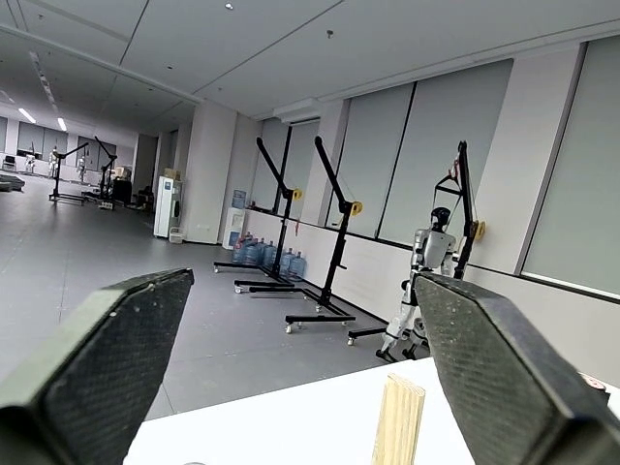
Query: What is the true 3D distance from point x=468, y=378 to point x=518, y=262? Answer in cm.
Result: 264.6
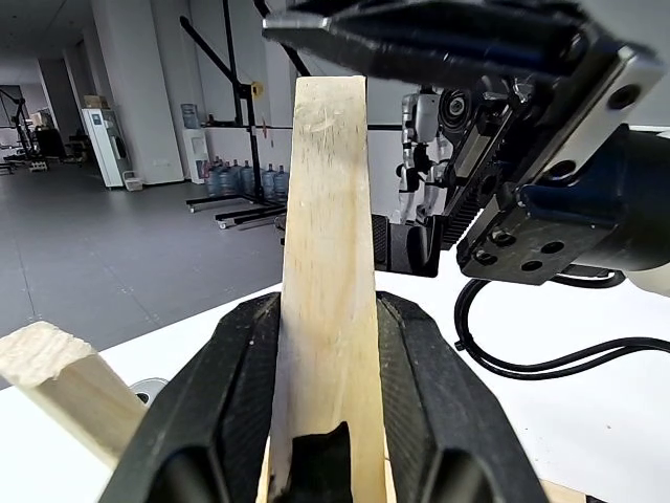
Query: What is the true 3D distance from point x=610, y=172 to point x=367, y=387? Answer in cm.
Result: 10.5
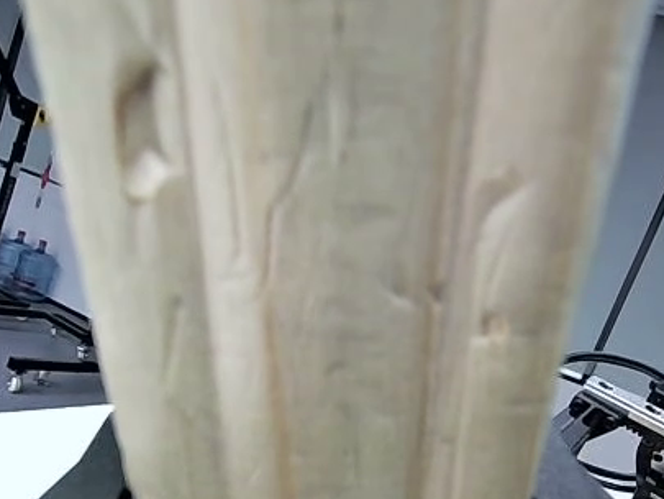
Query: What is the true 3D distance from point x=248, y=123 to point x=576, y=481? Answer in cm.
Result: 5.8
